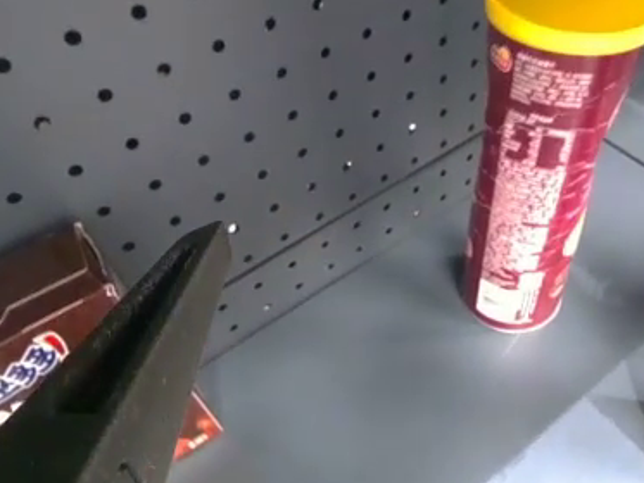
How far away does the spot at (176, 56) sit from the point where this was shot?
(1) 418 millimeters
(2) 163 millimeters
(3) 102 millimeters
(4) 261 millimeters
4
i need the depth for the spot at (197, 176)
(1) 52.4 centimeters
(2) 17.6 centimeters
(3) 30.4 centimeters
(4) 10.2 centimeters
3
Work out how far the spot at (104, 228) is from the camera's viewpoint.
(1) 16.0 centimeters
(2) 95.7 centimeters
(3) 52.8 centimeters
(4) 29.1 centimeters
4
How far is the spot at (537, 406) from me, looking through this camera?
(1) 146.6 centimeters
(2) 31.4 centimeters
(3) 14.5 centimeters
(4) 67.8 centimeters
2
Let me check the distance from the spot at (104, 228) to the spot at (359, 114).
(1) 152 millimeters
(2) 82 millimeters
1
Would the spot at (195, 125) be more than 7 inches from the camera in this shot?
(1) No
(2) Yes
2
